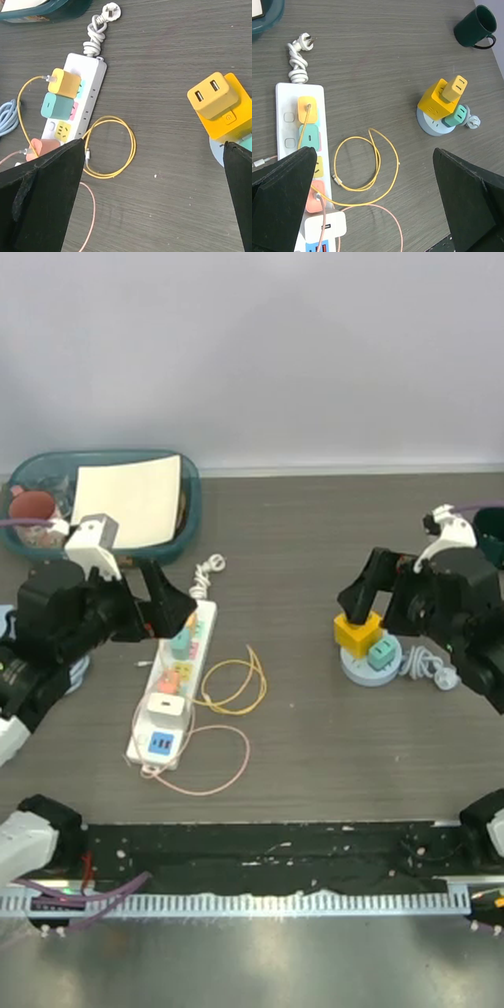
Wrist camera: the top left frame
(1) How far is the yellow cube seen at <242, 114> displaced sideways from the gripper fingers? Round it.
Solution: 9 cm to the right
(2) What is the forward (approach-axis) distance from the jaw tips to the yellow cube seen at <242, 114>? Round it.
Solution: Roughly 9 cm
